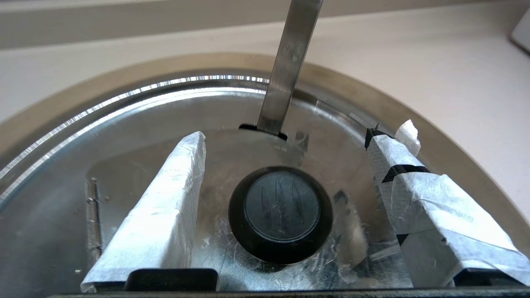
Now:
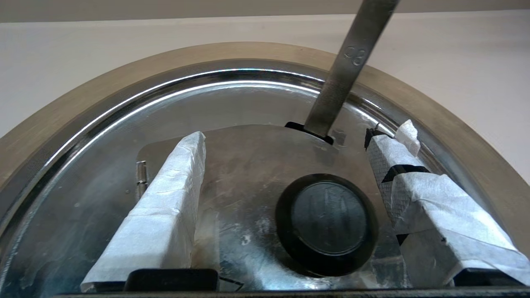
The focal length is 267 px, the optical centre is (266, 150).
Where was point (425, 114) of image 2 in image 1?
[371, 103]
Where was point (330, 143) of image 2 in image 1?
[285, 139]
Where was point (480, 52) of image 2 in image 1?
[416, 45]
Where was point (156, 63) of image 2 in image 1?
[105, 81]
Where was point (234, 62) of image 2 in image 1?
[185, 73]
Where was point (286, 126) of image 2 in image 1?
[240, 128]
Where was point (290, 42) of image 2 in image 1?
[240, 50]
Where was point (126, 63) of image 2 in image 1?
[74, 84]
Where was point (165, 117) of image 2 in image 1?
[117, 133]
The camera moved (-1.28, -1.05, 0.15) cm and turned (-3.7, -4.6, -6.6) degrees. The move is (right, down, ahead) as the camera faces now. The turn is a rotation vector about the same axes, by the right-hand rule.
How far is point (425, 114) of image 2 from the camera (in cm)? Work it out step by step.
Match in image 1: (371, 103)
Lens distortion: small
Without the rotation = (371, 103) rotated by (3.7, 4.6, 6.6) degrees = (404, 97)
Disparity in x = 404 − 425 = -21 px
Pixels from centre = 404 − 266 = 138 px
Depth = (focal length × move right − pixels from centre × move ahead) ÷ disparity = (267 × (-1.28) − 138 × 0.15) ÷ (-21) = (-341.76 − 20.7) ÷ (-21) = -362.46 ÷ (-21) = 17.3 cm
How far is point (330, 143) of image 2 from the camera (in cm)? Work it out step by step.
Match in image 1: (285, 139)
Lens distortion: small
Without the rotation = (285, 139) rotated by (3.7, 4.6, 6.6) degrees = (309, 125)
Disparity in x = 309 − 330 = -21 px
Pixels from centre = 309 − 266 = 43 px
Depth = (focal length × move right − pixels from centre × move ahead) ÷ disparity = (267 × (-1.28) − 43 × 0.15) ÷ (-21) = (-341.76 − 6.45) ÷ (-21) = -348.21 ÷ (-21) = 16.6 cm
